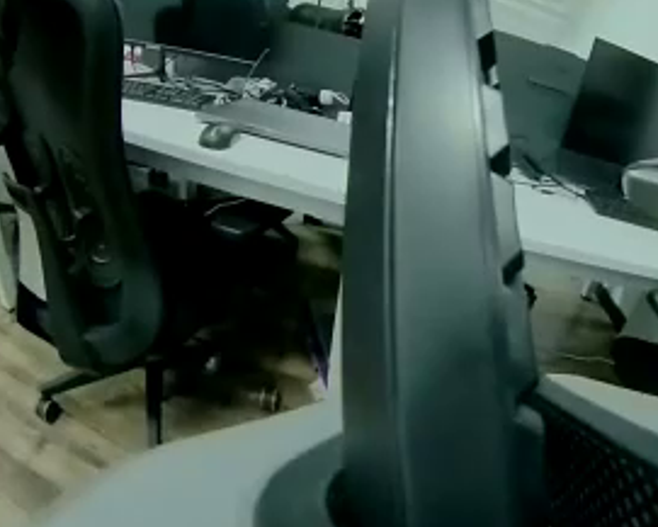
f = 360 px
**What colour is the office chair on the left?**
The office chair on the left is black.

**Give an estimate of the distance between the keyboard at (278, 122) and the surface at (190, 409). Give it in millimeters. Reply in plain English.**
As the crow flies, the keyboard at (278, 122) to the surface at (190, 409) is 853 millimeters.

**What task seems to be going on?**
Unclear; possibly moving through an office

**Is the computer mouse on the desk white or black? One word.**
Grey

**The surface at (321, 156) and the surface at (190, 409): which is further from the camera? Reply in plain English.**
For the surface at (321, 156) versus the surface at (190, 409), the deeper object is the surface at (190, 409).

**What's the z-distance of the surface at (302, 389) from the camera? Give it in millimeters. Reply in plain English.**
Looking through the camera, the surface at (302, 389) is about 1252 millimeters away.

